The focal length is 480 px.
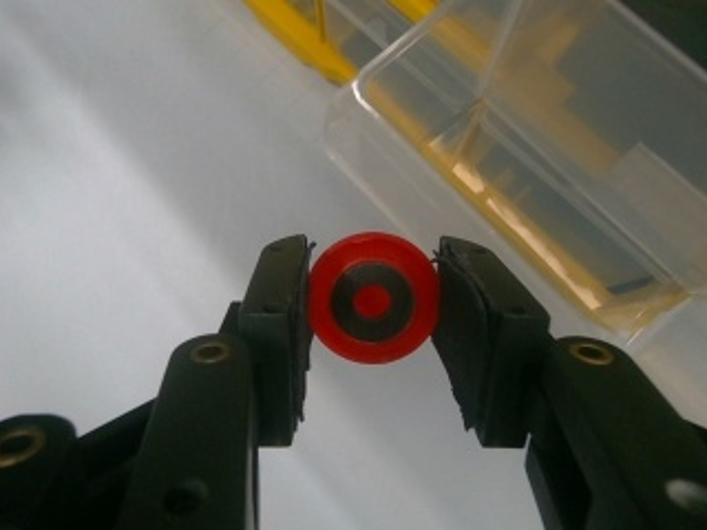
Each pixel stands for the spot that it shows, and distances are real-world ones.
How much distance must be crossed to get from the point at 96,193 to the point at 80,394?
5.25 inches

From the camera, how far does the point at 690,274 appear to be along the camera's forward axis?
0.182 metres

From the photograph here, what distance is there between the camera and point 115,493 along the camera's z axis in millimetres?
60

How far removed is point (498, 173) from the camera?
0.873 ft

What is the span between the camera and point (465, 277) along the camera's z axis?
8.6cm

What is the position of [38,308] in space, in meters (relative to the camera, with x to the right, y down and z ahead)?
(-0.206, 0.028, 0.303)

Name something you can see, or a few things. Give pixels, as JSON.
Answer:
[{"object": "dark ring", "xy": [372, 299]}]

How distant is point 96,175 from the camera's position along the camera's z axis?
0.323 meters

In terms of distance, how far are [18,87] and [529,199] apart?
36.1 centimetres

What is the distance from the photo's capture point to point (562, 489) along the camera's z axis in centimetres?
6.7

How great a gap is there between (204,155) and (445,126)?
16.4 centimetres

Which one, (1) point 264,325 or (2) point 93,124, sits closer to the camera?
(1) point 264,325

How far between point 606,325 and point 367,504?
170 millimetres

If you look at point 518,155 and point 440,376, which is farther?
point 440,376

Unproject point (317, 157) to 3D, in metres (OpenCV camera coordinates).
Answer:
(-0.025, -0.073, 0.326)

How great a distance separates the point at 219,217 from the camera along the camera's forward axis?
31.7 cm

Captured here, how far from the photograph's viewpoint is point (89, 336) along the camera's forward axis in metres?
0.299

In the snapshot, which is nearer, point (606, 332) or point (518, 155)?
point (518, 155)
